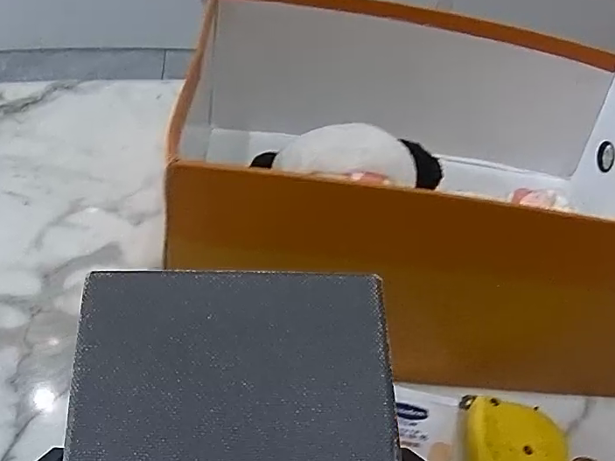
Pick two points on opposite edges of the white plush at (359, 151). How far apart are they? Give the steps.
Real size ≈ 6.9 cm
Opposite edges: (290, 143), (412, 158)
Size in pixels = √((412 − 290)² + (158 − 143)²) = 123 px
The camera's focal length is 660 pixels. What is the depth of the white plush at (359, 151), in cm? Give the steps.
Distance = focal length × real size / size in pixels = 660 × 6.9 / 123 = 37.0 cm
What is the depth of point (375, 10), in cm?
38.3
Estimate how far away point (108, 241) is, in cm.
37.7
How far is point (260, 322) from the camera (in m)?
0.135
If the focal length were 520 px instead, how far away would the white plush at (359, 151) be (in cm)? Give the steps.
Distance = focal length × real size / size in pixels = 520 × 6.9 / 123 = 29.2 cm
